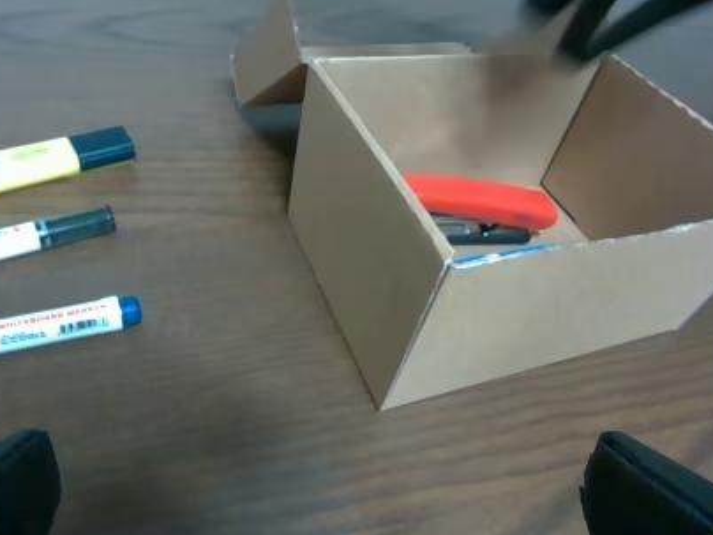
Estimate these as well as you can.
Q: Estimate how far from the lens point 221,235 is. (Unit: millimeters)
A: The camera is 315 millimeters from point 221,235.
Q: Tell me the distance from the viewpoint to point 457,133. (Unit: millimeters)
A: Approximately 342 millimeters.
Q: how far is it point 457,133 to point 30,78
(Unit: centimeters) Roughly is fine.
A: 29 centimeters
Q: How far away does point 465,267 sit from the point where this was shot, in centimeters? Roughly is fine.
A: About 19 centimeters from the camera.
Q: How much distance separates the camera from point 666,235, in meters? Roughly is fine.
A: Depth: 0.23 meters.
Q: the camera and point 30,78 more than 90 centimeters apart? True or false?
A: False.
